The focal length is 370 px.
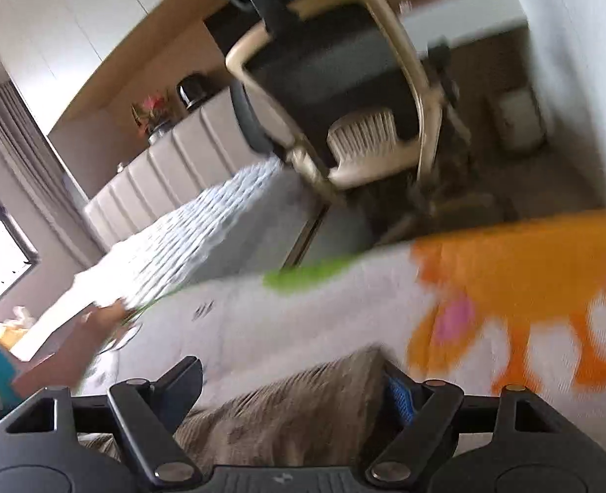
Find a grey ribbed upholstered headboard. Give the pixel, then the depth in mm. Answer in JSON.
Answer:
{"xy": [160, 175], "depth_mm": 1617}

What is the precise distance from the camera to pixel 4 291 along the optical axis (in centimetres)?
195.5

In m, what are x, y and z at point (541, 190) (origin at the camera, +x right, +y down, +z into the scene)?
(0.909, -0.231, 1.173)

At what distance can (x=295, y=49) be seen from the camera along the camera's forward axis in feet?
2.798

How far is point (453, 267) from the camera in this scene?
10.31 inches

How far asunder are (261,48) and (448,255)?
804 millimetres

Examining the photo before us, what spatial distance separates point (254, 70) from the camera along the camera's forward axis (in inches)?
36.72

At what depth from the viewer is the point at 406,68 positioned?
827 millimetres

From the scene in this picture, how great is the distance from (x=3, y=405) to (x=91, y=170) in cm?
181.9

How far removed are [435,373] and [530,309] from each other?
7.3cm

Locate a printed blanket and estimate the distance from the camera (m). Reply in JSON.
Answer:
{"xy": [303, 319], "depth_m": 0.311}

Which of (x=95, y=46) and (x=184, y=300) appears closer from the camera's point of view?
(x=184, y=300)

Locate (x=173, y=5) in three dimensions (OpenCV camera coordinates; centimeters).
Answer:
(-56.0, -110.7, 132.5)

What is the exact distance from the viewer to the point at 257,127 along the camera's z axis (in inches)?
40.44

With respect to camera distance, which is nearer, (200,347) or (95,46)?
(200,347)

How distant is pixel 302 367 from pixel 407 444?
0.701ft

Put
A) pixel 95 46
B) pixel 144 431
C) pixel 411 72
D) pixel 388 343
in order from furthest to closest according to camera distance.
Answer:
pixel 95 46 > pixel 411 72 > pixel 388 343 > pixel 144 431

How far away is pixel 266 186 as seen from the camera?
1016 mm

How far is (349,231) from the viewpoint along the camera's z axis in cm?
126.3

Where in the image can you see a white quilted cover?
(199, 225)
